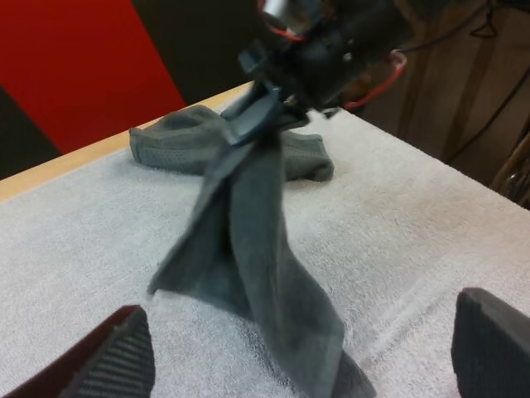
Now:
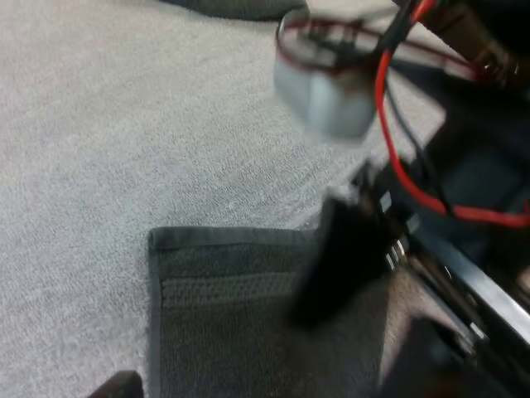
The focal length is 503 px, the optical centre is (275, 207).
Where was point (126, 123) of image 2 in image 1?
[182, 336]
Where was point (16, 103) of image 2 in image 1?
[86, 330]
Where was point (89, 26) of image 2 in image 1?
[149, 250]
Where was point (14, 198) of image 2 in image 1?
out of view
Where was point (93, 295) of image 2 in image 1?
out of view
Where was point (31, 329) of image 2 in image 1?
out of view
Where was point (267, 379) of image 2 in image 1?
out of view
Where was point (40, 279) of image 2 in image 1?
out of view
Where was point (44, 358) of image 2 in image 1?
out of view
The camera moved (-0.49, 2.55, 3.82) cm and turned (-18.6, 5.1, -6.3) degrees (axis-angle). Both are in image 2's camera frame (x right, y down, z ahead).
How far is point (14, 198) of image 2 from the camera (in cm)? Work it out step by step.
Same point in image 1: out of view, so can't triangulate
Depth ≈ 37.5 cm
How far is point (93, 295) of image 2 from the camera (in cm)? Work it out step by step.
Same point in image 1: out of view, so can't triangulate
Depth ≈ 35.1 cm
